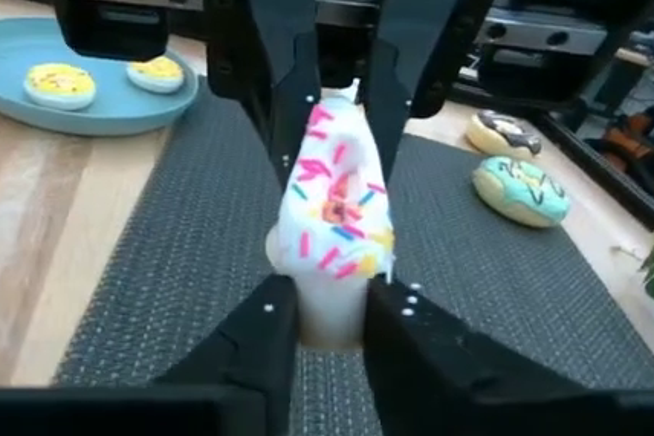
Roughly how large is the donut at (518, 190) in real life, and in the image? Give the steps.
True size: about 8.1 cm
Edges: (480, 164), (561, 219)
Apparent size = sqrt((561 - 480)^2 + (219 - 164)^2) = 98 px
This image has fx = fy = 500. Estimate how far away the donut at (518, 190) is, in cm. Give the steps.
Depth = focal length * true size / apparent size = 500 * 8.1 / 98 = 41.3 cm
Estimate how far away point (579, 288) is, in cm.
37.4
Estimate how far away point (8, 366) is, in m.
0.200
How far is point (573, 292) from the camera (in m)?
0.367
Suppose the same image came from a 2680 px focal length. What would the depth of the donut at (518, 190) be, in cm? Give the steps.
Depth = focal length * true size / apparent size = 2680 * 8.1 / 98 = 221.5 cm
